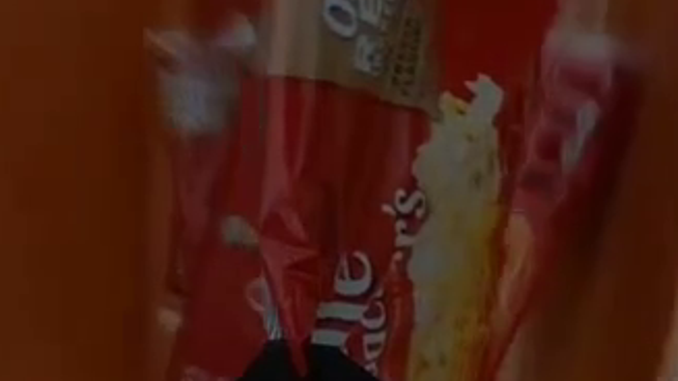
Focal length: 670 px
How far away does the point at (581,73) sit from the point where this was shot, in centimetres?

18.4cm.

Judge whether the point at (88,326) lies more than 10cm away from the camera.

Yes.

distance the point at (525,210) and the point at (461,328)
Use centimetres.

3.6cm.

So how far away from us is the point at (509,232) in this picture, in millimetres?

180mm.

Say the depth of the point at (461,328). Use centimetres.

17.0cm.

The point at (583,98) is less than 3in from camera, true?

No.

